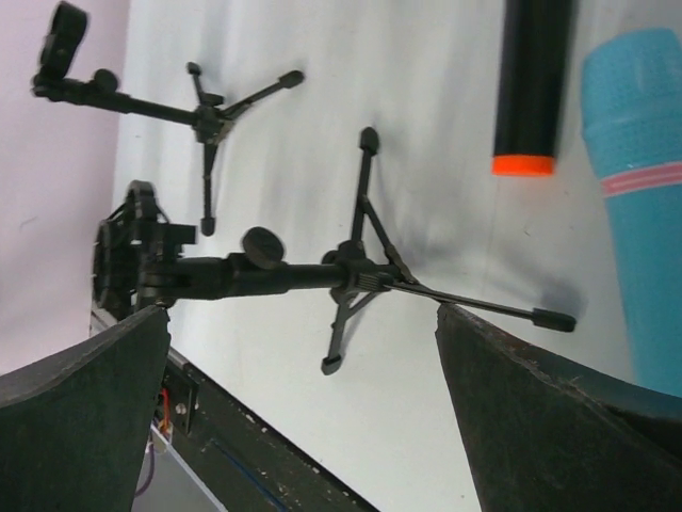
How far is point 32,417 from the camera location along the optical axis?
6.9cm

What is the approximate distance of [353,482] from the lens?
373 millimetres

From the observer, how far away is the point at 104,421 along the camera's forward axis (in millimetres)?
95

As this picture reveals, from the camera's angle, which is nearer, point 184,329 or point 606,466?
point 606,466

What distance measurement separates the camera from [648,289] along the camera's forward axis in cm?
21.3

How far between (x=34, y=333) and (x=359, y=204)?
726 mm

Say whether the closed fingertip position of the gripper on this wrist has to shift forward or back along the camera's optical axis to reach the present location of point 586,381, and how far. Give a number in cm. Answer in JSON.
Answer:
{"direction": "back", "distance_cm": 6.2}

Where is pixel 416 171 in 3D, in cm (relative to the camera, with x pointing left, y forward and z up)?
(-5.3, 33.4, 6.1)

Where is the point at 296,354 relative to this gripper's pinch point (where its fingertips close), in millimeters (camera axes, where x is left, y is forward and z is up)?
(29, 274, -74)

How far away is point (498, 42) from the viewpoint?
0.961 ft

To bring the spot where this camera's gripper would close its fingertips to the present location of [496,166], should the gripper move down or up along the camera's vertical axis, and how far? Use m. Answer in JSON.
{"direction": "up", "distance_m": 0.068}

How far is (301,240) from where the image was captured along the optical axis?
16.49 inches

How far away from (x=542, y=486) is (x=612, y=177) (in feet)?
0.58

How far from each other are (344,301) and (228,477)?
313 mm

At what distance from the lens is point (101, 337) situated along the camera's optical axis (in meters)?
0.11

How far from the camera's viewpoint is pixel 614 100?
0.21 meters

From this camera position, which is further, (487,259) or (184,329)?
(184,329)

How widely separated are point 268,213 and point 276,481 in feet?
0.86

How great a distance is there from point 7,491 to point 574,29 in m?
0.30

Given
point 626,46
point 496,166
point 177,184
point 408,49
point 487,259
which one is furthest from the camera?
point 177,184

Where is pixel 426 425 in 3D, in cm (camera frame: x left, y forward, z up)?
(-6.0, 32.7, -11.9)

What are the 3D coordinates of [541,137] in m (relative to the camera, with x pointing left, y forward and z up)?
(-0.106, 0.252, 0.063)

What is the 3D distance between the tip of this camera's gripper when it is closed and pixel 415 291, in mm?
142

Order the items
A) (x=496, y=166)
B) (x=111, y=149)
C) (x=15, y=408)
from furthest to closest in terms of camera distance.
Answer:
(x=111, y=149)
(x=496, y=166)
(x=15, y=408)

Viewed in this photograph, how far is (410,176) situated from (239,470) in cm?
35.6

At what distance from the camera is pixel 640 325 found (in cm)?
21.7

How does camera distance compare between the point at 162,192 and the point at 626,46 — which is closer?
the point at 626,46
